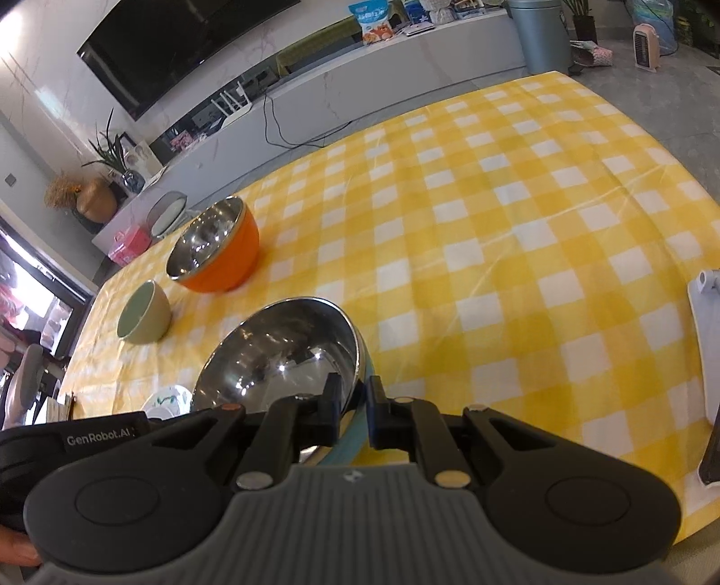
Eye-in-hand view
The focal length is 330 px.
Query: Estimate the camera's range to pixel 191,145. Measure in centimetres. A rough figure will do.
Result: 164
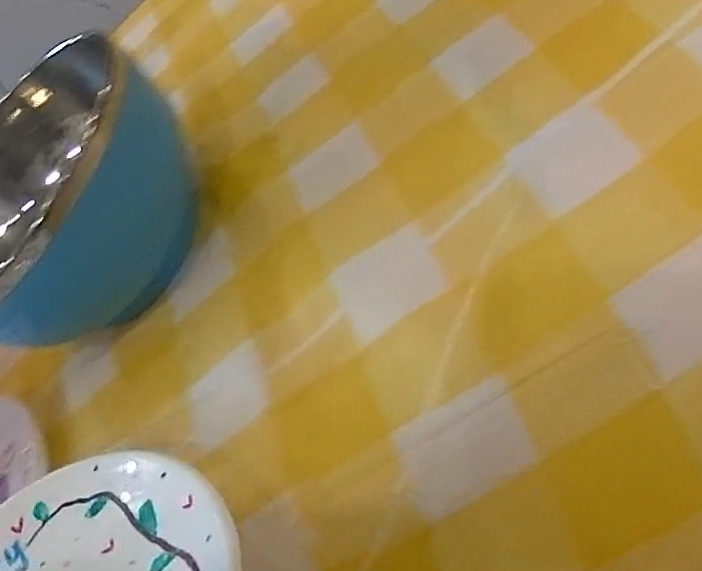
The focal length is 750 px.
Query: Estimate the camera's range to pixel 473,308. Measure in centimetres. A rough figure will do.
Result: 19
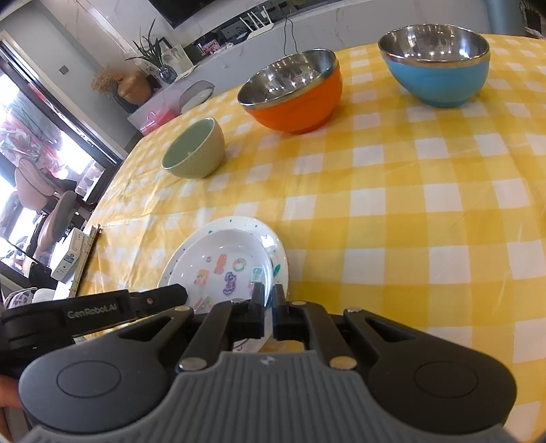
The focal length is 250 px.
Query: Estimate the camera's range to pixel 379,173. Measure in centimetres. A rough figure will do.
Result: 20
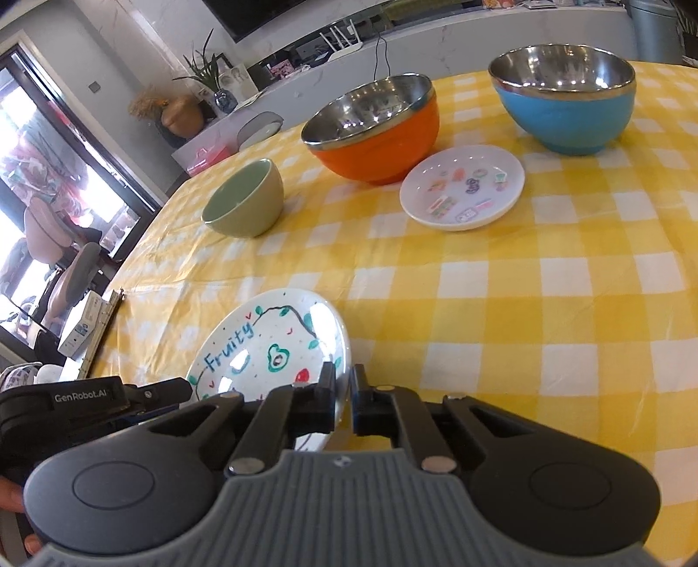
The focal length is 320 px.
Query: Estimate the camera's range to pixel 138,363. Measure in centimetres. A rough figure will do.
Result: 32
